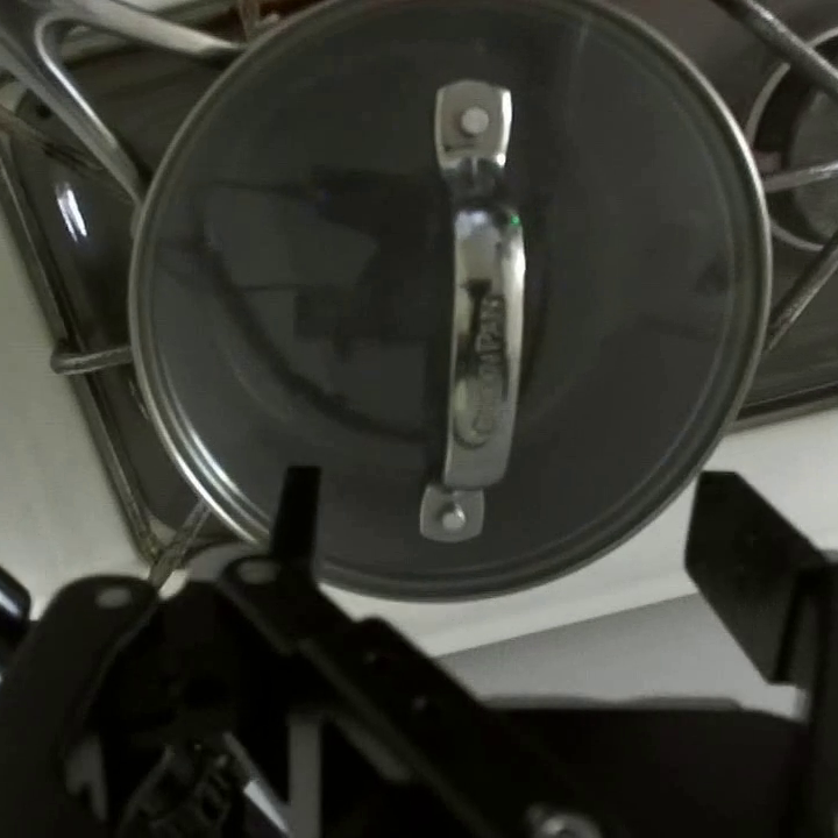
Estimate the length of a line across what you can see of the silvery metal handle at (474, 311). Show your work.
Actual size ~ 12.0 cm
Edge pixels: (466, 539), (484, 83)
Size in the image = sqrt((484 - 466)**2 + (539 - 83)**2) = 456 px
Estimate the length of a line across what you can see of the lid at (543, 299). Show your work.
Actual size ~ 17.2 cm
Edge pixels: (132, 299), (766, 299)
Size in the image = 766 - 132 = 634 px
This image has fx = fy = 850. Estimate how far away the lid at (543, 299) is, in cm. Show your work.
Distance from the camera = focal length * actual size / size in the image = 850 * 17.2 / 634 = 23.1 cm
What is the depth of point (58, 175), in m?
0.334
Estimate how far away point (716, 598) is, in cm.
15.1
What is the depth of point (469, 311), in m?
0.190
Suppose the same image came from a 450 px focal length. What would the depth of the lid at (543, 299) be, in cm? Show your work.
Distance from the camera = focal length * actual size / size in the image = 450 * 17.2 / 634 = 12.2 cm
